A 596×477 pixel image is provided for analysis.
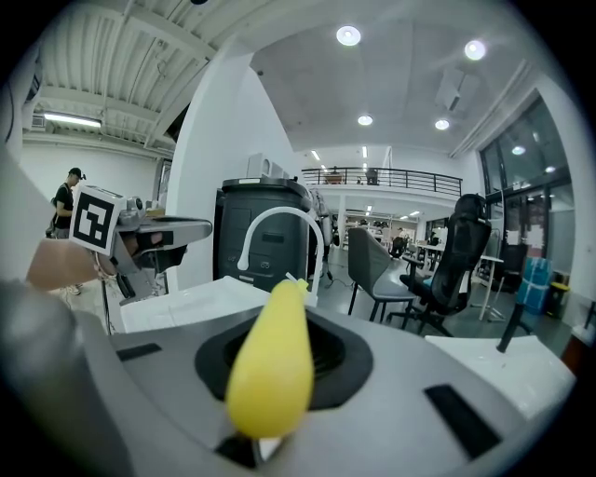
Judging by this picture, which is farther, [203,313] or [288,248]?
[288,248]

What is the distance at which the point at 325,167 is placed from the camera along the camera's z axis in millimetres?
6000

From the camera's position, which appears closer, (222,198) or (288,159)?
(222,198)

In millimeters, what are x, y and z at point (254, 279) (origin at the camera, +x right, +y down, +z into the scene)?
(-210, 252, 797)

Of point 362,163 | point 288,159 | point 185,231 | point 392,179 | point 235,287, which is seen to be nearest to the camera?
point 185,231

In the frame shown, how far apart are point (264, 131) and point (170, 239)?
2.767m

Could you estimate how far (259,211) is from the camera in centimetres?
77.2

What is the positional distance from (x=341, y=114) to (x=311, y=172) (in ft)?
9.354

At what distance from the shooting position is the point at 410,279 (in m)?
0.904

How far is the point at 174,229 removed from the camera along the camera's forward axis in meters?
0.150

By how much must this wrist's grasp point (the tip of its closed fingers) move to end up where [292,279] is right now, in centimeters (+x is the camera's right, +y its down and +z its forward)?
(1.4, 6.8, 29.1)

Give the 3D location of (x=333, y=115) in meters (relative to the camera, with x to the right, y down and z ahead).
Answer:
(1.502, -4.222, 3.821)

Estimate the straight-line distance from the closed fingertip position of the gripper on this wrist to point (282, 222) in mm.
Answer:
666

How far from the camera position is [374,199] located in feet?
16.889

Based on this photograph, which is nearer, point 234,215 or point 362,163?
point 234,215

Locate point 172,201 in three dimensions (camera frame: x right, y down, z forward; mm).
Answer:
(-630, -192, 611)

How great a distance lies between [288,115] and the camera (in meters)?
4.137

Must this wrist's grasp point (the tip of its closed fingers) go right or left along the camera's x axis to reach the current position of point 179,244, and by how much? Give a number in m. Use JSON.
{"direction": "left", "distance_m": 0.141}

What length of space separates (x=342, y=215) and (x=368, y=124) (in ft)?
11.999

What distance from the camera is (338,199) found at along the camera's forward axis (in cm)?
589.4

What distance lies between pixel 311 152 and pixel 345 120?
2202mm

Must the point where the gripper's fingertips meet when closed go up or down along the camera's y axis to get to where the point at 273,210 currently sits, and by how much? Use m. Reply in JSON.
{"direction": "up", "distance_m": 0.121}

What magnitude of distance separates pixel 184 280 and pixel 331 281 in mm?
2083

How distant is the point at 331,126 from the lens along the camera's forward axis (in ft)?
14.298

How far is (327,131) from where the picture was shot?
4676 mm

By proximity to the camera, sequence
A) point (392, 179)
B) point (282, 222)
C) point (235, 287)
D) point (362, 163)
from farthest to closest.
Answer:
point (362, 163)
point (392, 179)
point (282, 222)
point (235, 287)

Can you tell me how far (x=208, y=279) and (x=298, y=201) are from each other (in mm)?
744
